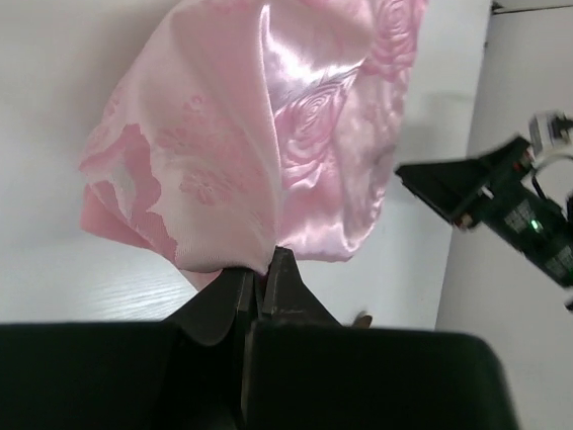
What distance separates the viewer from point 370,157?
0.469m

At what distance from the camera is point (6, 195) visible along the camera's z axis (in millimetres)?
242

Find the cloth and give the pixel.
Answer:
(260, 116)

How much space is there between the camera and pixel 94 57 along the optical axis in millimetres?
256

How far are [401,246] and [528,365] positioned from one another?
37.0cm

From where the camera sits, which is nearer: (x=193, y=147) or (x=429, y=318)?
(x=193, y=147)

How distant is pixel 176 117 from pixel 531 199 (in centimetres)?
37.2

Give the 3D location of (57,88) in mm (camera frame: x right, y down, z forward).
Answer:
(-145, -80, 246)

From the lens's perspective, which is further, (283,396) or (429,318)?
(429,318)

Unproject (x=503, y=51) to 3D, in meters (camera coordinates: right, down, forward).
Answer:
(0.385, -0.291, 0.703)

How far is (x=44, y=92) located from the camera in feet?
0.793

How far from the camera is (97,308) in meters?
0.301

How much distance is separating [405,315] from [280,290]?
64.0 cm

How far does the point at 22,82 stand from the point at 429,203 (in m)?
0.364

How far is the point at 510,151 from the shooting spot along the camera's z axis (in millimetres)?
379

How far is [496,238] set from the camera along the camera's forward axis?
2.444 ft

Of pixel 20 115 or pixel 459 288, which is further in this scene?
pixel 459 288

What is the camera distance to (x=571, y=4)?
62.7 centimetres
